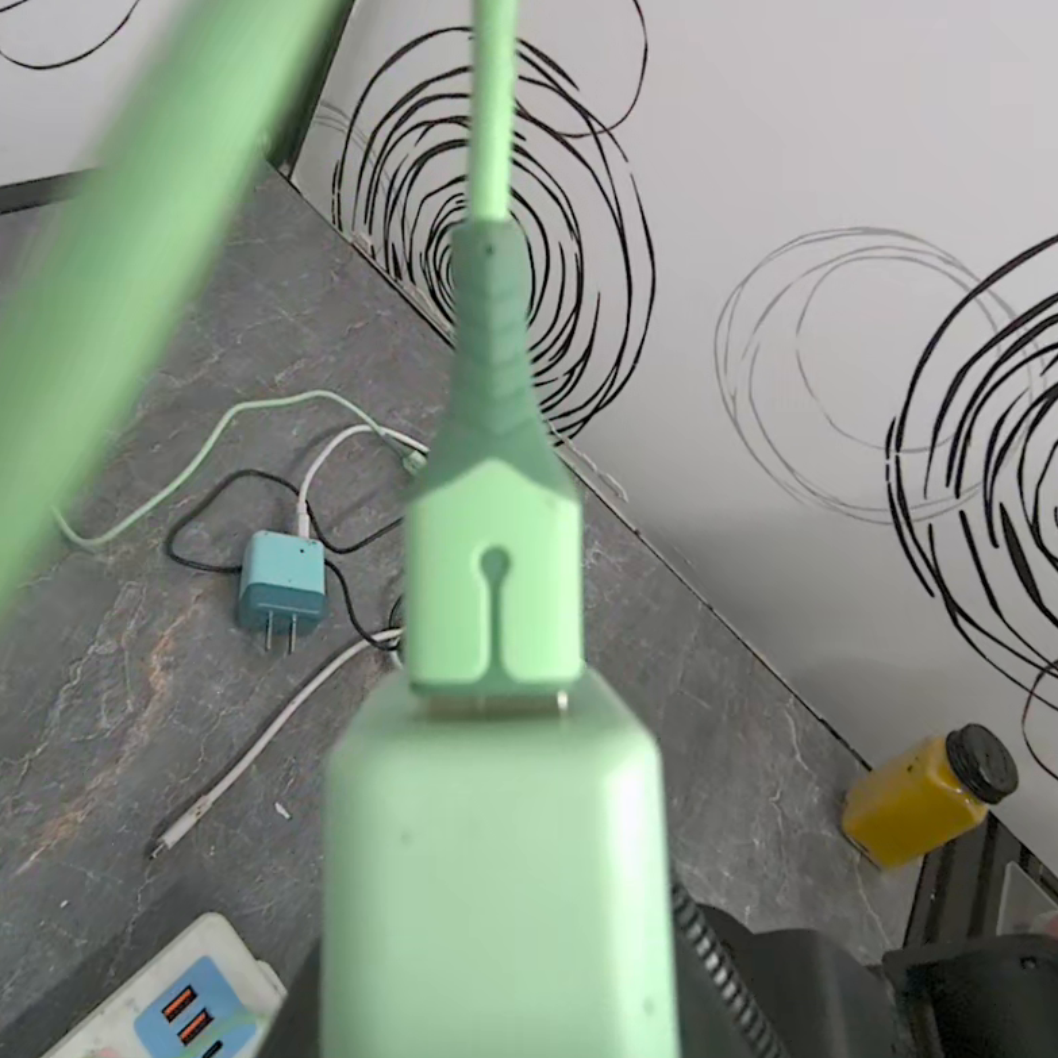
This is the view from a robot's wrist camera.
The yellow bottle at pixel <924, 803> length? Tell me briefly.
Around 11.2 cm, longest side.

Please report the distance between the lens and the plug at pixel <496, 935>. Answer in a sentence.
The plug at pixel <496, 935> sits about 6.4 cm away.

